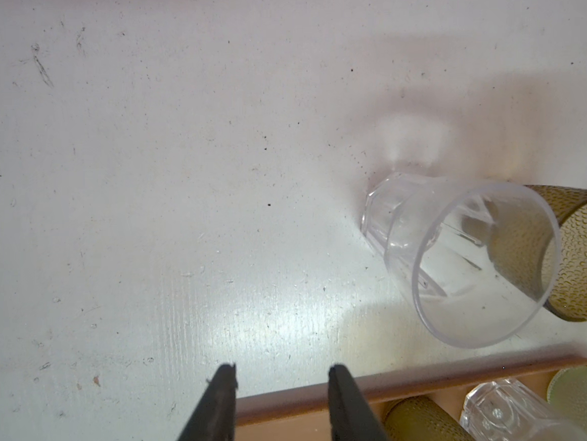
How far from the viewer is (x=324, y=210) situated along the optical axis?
0.245 metres

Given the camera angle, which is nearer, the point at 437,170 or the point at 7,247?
the point at 7,247

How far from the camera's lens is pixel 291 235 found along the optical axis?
24.5 centimetres

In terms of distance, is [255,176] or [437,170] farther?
[437,170]

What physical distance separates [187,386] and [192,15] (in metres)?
0.242

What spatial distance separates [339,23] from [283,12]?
37 millimetres

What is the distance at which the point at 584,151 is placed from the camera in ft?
0.906

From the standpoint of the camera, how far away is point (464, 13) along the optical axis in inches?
8.89

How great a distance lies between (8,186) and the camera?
0.200 meters

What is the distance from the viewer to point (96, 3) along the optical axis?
182 millimetres

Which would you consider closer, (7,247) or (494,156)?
(7,247)

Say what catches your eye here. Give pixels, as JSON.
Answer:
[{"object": "clear glass", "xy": [471, 264]}]

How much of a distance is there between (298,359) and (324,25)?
0.228 metres

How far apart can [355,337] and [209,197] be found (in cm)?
15.7

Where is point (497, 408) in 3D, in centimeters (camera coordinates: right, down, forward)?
(16.7, 14.2, 29.6)

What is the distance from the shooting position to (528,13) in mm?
235

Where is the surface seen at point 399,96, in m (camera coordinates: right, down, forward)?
(0.073, -0.081, 0.232)

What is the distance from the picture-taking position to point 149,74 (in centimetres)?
19.8
